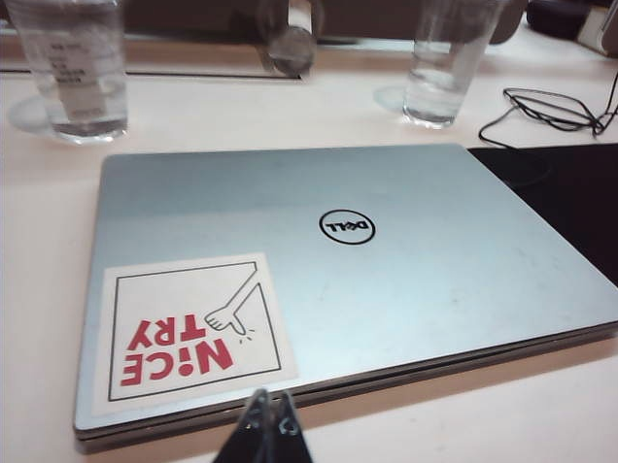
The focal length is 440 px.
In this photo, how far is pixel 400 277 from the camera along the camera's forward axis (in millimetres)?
277

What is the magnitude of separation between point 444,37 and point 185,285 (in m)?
0.37

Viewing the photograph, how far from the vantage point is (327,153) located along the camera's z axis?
392mm

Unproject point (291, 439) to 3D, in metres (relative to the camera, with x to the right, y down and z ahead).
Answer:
(-0.003, 0.038, 0.081)

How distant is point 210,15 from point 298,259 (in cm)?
50.0

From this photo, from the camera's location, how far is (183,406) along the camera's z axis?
19.8 centimetres

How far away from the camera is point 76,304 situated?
10.17 inches

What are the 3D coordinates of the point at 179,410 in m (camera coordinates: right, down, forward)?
(-0.057, 0.079, 0.196)

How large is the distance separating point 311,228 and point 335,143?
0.18 meters

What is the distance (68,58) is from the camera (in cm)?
34.7

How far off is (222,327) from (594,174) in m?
0.42

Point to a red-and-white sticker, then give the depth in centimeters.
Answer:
[188, 327], 23.0 centimeters

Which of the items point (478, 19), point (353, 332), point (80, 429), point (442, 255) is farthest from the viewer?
point (478, 19)

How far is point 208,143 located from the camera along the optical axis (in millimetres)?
426

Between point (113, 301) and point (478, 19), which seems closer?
point (113, 301)

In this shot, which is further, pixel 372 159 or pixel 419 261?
pixel 372 159

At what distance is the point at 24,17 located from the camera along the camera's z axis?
32.5cm

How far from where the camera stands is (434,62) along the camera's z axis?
47.1 centimetres
